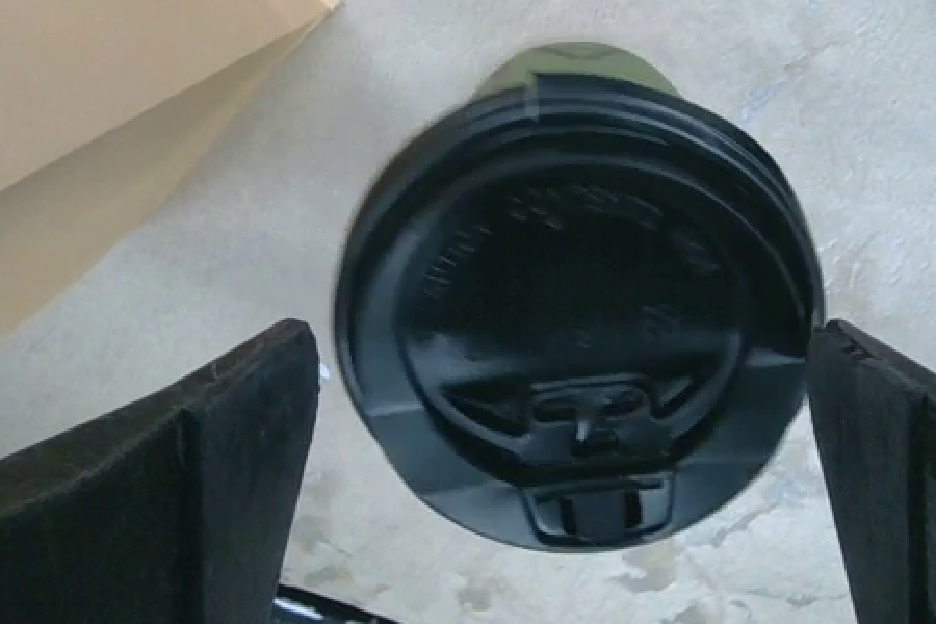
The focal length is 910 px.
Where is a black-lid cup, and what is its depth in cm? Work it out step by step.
Position in the image: (579, 277)
Opposite edges: (393, 466), (770, 158)
Size in pixels = √((770 - 393)² + (466 - 158)²) = 487 px
Actual size ≈ 7.9 cm
Distance from the camera = focal length × actual size / size in pixels = 910 × 7.9 / 487 = 14.8 cm
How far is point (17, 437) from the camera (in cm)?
31.6
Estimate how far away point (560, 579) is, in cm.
33.2
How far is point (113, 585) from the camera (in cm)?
8.3
